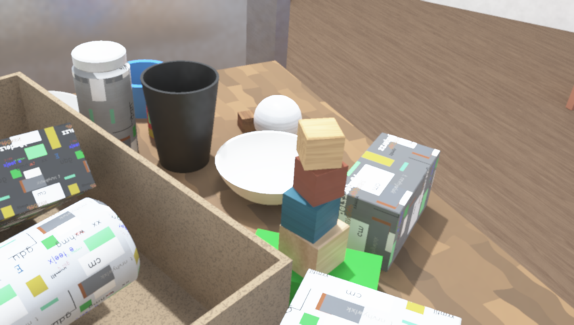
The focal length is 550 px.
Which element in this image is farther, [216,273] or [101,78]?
[101,78]

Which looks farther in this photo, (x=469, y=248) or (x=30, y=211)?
(x=469, y=248)

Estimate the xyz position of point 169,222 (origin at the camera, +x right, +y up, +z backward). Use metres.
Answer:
(-0.101, -0.052, -0.474)

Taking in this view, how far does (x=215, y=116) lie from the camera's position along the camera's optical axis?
78.0 centimetres

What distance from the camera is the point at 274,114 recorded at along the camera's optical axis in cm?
68.9

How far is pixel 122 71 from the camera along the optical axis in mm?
612

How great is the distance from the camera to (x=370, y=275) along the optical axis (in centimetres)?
49.1

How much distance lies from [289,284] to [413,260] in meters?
0.21

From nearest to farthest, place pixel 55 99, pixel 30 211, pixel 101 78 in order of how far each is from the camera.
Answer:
pixel 30 211 → pixel 55 99 → pixel 101 78

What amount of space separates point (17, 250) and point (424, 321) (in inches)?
10.58

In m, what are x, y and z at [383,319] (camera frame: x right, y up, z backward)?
(0.041, -0.066, -0.232)

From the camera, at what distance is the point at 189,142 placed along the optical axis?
634mm

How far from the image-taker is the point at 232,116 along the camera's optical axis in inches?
30.89

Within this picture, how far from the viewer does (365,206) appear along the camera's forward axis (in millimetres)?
517

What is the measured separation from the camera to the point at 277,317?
400 millimetres

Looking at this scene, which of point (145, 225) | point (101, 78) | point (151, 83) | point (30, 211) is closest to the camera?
point (30, 211)

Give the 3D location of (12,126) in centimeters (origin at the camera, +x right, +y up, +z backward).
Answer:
(-30.4, 3.9, -60.9)

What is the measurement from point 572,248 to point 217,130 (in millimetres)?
1346

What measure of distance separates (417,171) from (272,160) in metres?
0.19

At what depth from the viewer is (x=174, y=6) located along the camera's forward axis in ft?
3.18

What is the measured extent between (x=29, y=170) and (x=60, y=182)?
25mm

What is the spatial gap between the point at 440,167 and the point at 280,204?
1462 mm

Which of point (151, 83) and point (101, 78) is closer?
point (101, 78)
